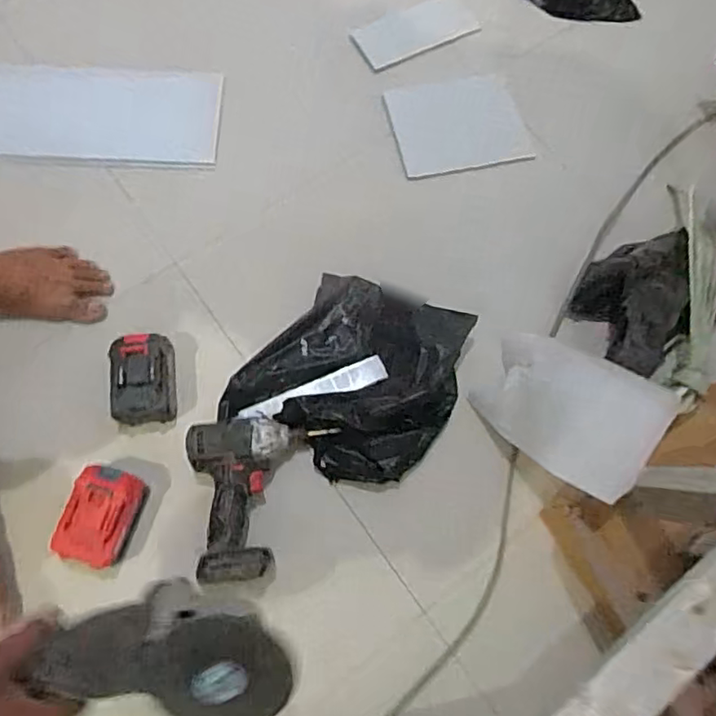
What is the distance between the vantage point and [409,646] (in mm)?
737

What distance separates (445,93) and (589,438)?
2.040 ft

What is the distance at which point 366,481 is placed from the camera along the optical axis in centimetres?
80.1

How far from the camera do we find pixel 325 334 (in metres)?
0.858

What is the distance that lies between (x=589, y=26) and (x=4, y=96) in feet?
3.328

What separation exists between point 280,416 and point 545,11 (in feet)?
2.853

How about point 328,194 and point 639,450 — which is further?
point 328,194

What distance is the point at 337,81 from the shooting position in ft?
3.347

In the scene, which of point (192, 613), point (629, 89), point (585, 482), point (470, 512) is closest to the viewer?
point (192, 613)

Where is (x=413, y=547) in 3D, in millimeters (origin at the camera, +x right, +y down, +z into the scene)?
(72, 246, 784)

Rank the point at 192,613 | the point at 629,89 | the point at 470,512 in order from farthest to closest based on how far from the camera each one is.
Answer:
the point at 629,89
the point at 470,512
the point at 192,613

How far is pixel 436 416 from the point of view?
2.664ft

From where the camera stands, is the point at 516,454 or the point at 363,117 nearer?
the point at 516,454

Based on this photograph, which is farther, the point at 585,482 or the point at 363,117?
the point at 363,117

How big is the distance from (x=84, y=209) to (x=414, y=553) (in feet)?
2.359

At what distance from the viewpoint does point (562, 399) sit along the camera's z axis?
2.576 ft

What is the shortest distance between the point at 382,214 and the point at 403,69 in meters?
0.266

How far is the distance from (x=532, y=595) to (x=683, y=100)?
86.9 cm

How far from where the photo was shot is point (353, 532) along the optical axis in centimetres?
79.1

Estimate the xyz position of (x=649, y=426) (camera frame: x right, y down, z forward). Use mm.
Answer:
(349, 82, 725)

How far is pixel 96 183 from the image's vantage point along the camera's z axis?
0.957 meters

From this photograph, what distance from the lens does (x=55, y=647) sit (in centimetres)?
44.2

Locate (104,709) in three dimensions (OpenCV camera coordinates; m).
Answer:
(-0.318, 0.443, 0.761)
